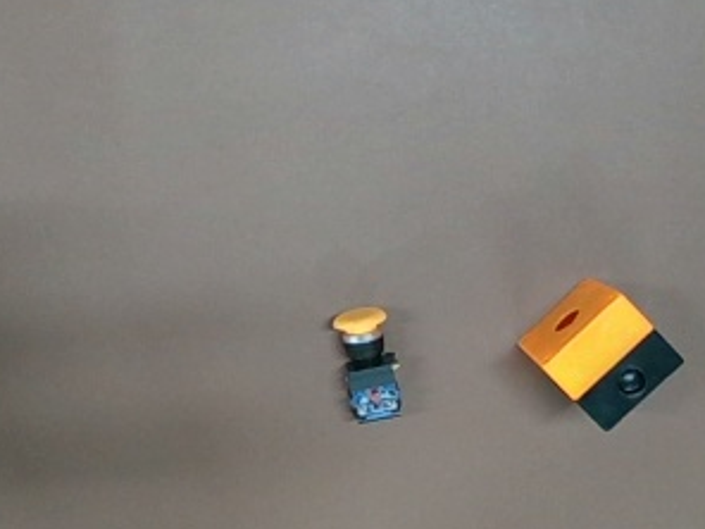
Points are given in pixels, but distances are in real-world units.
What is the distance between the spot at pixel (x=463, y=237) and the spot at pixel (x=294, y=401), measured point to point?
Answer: 17.3 cm
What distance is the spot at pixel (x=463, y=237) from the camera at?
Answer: 67.4 cm
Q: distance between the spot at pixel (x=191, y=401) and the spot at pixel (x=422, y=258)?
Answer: 20.1 cm
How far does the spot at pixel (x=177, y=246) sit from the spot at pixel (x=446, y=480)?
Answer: 26.7 cm
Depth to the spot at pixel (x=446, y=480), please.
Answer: 70.1 cm
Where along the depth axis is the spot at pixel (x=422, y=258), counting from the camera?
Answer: 67.4 cm
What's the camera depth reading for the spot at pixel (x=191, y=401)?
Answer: 68.0 cm
